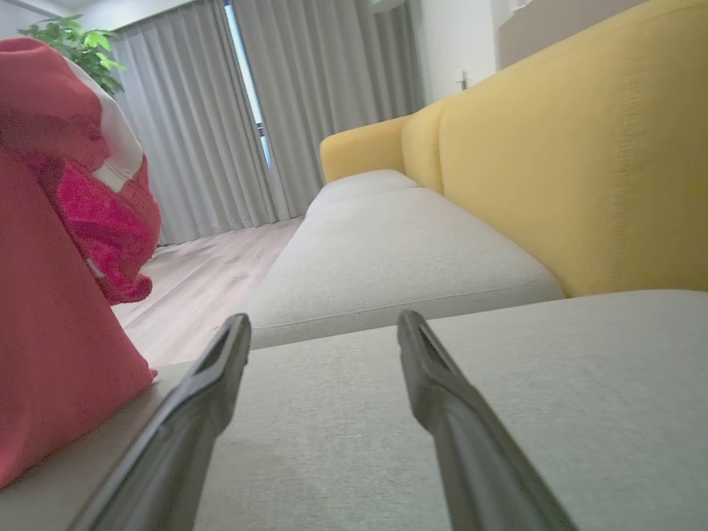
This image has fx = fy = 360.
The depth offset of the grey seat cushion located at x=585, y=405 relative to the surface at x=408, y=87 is -306.4 cm.
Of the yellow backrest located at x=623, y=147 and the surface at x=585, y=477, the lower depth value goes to the surface at x=585, y=477.
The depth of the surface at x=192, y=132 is 343.5 cm.
